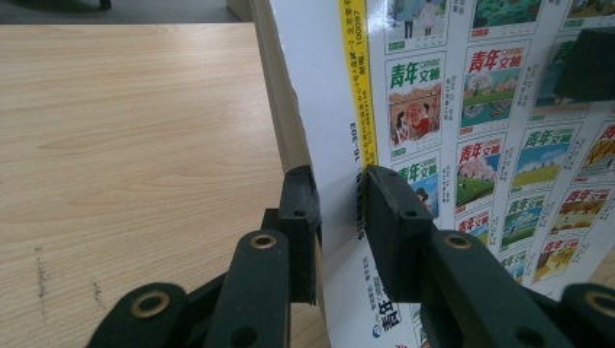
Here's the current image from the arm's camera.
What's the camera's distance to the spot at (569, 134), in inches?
5.3 in

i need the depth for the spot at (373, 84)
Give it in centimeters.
9.4 cm

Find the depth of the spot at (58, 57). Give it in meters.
0.280 m

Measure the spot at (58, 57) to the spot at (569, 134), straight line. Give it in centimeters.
37.7 cm

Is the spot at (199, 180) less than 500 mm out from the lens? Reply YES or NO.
YES

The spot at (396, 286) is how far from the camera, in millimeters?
76 mm

